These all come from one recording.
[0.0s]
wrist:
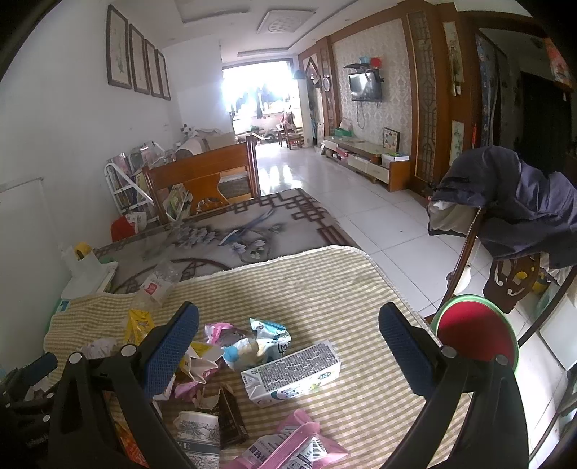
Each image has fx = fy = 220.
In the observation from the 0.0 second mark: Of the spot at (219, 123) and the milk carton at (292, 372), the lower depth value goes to the milk carton at (292, 372).
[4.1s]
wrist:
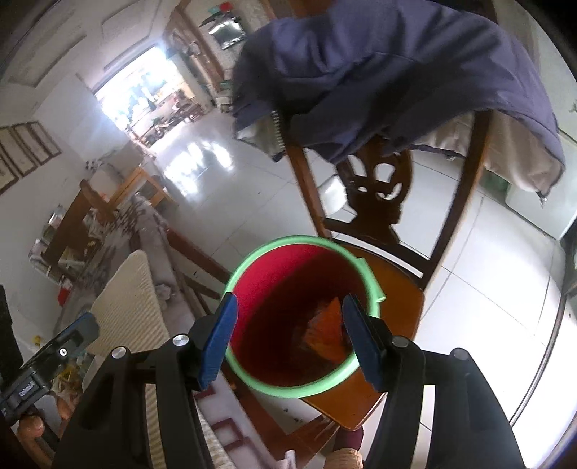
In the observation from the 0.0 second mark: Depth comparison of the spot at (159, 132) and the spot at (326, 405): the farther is the spot at (159, 132).
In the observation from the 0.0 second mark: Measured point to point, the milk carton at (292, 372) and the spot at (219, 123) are 12.4 feet apart.
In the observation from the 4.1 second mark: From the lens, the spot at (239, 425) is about 0.6 feet away.
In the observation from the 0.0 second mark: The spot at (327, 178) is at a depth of 9.8 feet.
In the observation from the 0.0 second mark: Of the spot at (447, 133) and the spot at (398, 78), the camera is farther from the spot at (398, 78).
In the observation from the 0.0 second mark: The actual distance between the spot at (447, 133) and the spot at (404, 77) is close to 2.9 feet.
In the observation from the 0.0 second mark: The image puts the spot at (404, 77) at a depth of 5.9 feet.
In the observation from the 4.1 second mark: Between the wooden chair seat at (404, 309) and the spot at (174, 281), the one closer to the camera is the spot at (174, 281).
